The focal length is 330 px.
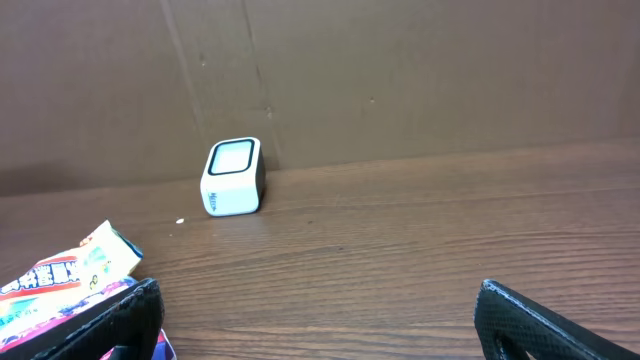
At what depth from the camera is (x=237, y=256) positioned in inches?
16.66

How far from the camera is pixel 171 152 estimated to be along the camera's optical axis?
682 mm

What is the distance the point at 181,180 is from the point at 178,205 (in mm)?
125

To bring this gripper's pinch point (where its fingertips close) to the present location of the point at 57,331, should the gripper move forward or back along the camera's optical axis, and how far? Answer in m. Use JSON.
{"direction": "back", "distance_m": 0.031}

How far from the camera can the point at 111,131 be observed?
2.225 ft

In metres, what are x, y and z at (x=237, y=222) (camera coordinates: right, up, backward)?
(-0.123, -0.068, -0.502)

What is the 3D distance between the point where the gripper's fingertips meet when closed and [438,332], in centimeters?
23.7

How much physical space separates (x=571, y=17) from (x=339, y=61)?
361mm

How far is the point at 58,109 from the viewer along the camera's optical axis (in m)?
0.672

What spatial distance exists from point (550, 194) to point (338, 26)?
40.9 centimetres

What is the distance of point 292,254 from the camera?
1.346 feet

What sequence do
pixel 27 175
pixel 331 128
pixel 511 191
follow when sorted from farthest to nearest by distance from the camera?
pixel 27 175 → pixel 331 128 → pixel 511 191

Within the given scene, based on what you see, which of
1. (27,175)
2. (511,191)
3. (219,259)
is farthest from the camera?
(27,175)

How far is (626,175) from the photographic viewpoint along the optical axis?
1.489 ft

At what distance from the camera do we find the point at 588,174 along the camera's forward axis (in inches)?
18.55

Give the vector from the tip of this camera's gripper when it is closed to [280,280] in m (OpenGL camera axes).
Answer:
(-0.042, -0.082, -0.277)

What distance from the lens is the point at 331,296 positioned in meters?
0.338

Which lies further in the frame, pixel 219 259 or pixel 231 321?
pixel 219 259

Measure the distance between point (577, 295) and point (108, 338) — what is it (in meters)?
0.367

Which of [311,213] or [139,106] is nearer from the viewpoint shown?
[311,213]

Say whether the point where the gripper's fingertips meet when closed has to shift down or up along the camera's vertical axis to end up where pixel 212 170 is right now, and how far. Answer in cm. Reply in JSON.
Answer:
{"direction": "up", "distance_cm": 4.8}

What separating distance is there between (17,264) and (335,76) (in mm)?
586

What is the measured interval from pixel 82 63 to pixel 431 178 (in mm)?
685

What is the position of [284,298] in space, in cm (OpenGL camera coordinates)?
(-3.5, -12.8, -34.5)

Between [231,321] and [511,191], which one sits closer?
[231,321]

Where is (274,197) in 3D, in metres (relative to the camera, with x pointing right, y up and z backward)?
(-0.073, -0.032, -0.556)

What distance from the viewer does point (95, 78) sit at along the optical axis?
631mm
